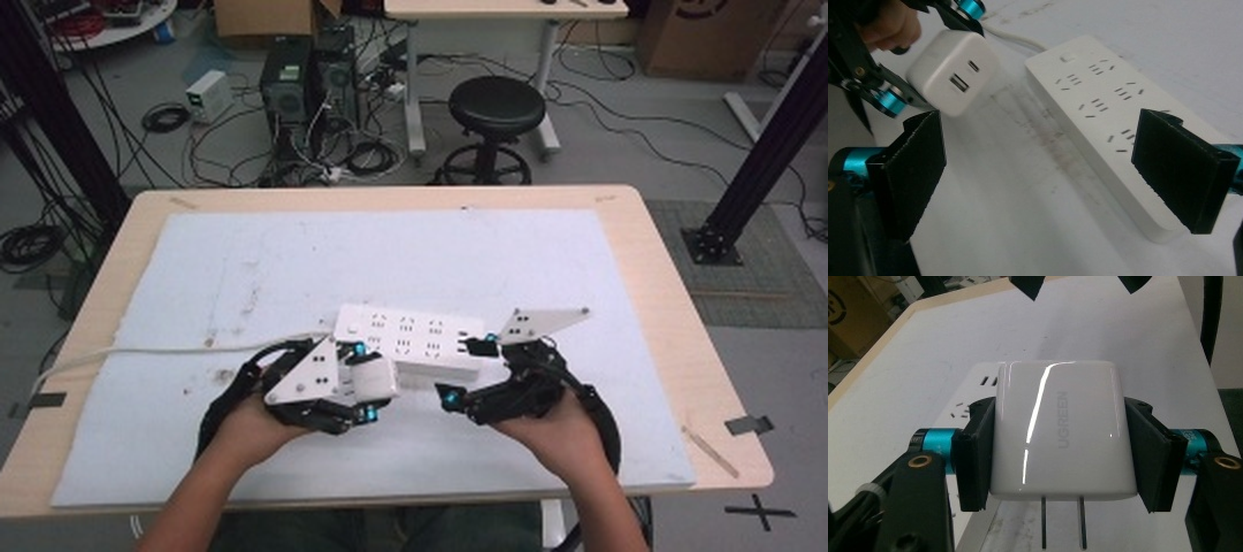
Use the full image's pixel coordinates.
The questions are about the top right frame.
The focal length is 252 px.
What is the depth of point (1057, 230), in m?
0.19
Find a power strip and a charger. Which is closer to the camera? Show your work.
Power strip: pixel (1097, 104), depth ≈ 22.5 cm
Charger: pixel (950, 72), depth ≈ 13.6 cm
Compare the depths: 13.6 < 22.5
Answer: charger
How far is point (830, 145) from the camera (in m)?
1.36
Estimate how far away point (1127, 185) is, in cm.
17.5
